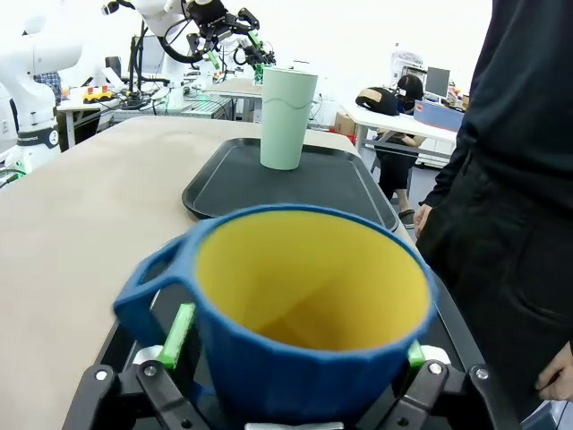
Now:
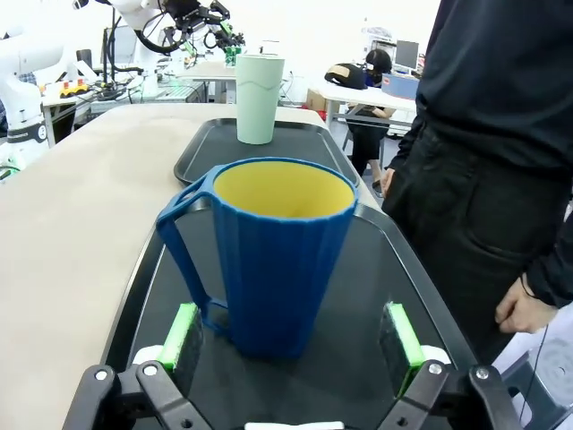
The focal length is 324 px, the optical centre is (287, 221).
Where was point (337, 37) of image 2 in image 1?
[368, 61]
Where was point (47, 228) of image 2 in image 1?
[32, 252]
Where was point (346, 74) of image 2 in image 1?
[377, 99]
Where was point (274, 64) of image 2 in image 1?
[305, 81]
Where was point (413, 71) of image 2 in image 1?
[443, 99]
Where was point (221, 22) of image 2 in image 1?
[249, 32]
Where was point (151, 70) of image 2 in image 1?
[178, 82]
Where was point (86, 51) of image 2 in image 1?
[115, 58]
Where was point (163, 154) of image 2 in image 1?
[175, 174]
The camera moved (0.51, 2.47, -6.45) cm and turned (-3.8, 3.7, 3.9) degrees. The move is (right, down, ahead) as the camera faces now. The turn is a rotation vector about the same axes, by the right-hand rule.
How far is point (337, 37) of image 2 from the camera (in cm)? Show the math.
In image 1: (368, 61)
Lens distortion: too large to triangulate
Depth: about 420.8 cm
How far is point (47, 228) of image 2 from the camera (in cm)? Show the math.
In image 1: (32, 252)
Lens distortion: too large to triangulate
Depth: about 30.9 cm
